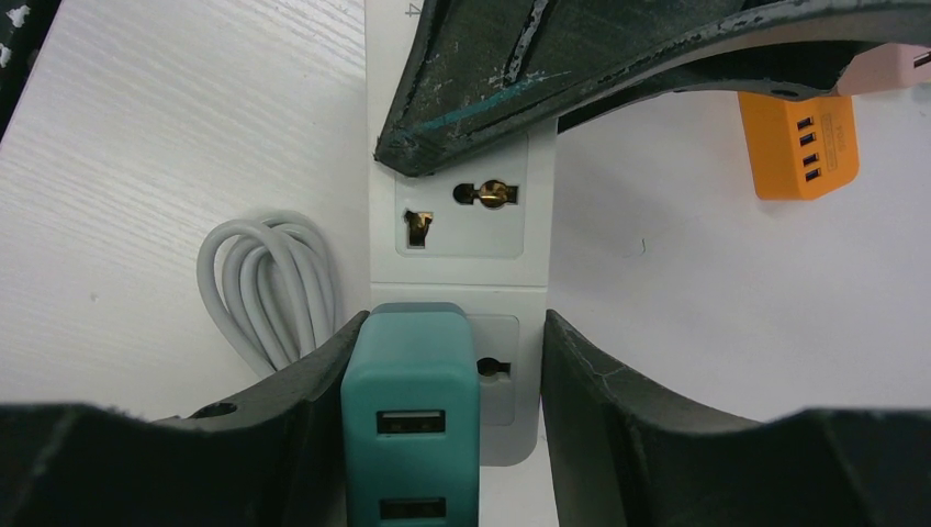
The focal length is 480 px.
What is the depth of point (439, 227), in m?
0.124
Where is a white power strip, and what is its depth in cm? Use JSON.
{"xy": [473, 266], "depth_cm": 12.7}
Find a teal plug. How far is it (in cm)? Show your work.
Pixel: (412, 405)
Edges: (343, 415), (479, 415)
Apparent span = 479 - 343 = 136 px
True span: about 2.6 cm
Depth = focal length * true span / apparent span = 480 * 2.6 / 136 = 9.2 cm
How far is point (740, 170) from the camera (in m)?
0.301
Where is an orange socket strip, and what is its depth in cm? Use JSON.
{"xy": [799, 132], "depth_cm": 27.2}
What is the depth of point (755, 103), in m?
0.282
